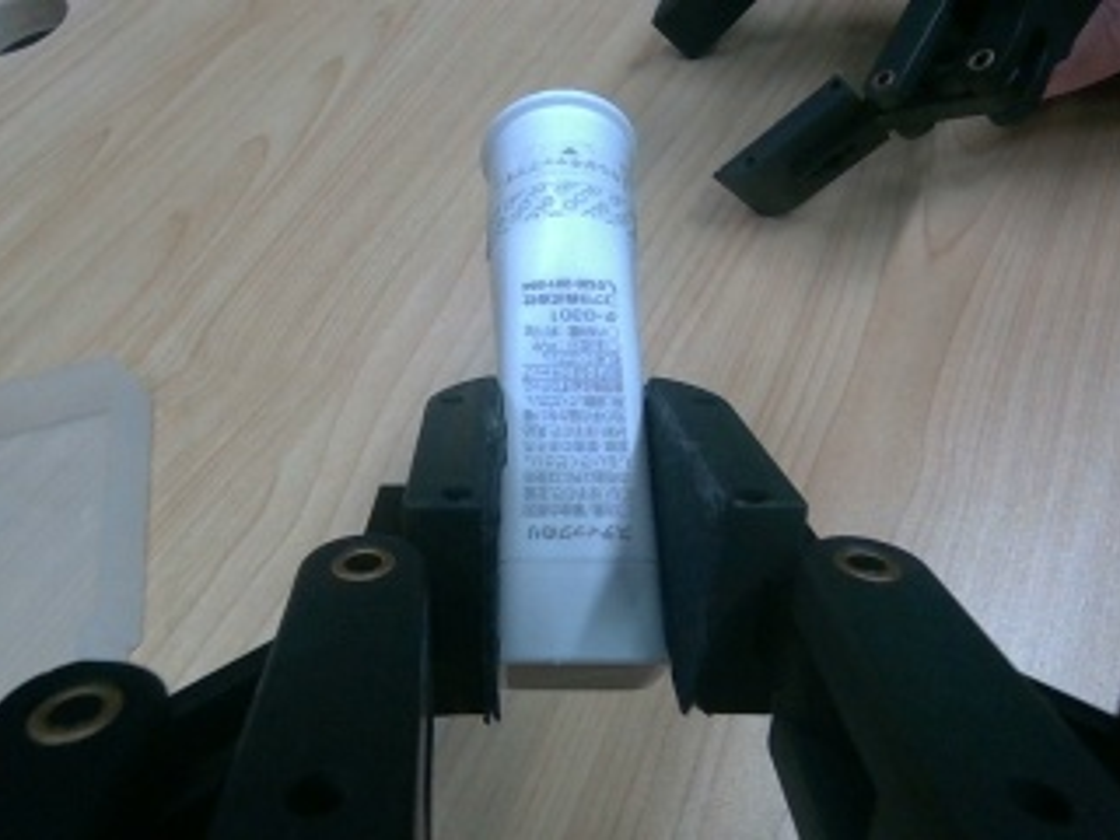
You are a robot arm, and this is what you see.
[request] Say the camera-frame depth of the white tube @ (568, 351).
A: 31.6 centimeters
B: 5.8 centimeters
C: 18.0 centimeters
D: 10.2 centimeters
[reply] D
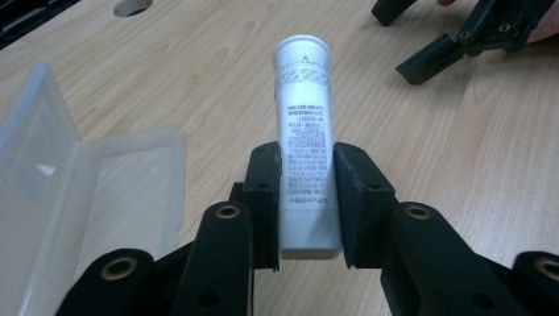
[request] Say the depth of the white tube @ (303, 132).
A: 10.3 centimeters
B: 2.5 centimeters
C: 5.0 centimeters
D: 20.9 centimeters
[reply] A
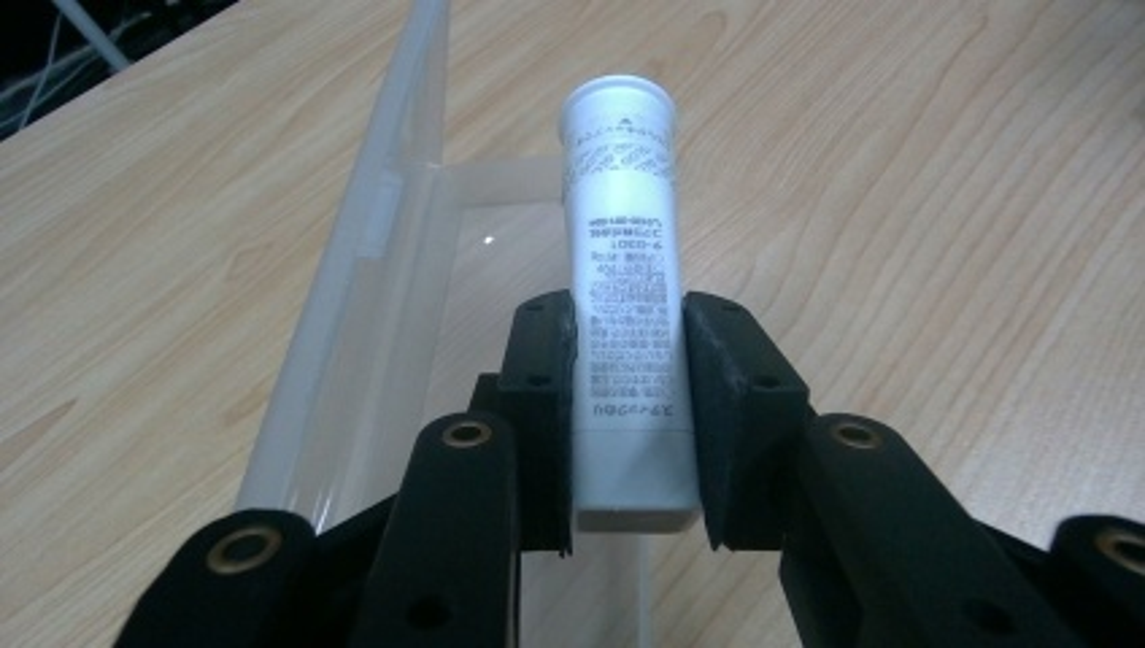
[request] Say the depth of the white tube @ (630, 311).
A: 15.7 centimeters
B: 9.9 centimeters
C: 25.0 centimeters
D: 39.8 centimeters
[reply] B
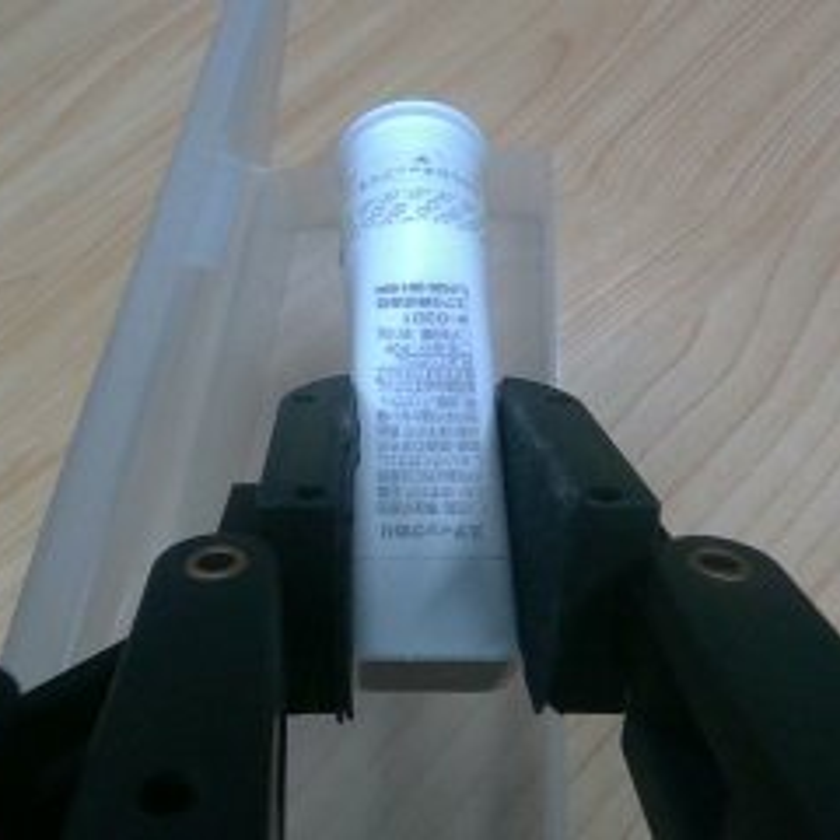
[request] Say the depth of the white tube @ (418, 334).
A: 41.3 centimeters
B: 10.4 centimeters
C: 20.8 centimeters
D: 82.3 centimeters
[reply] B
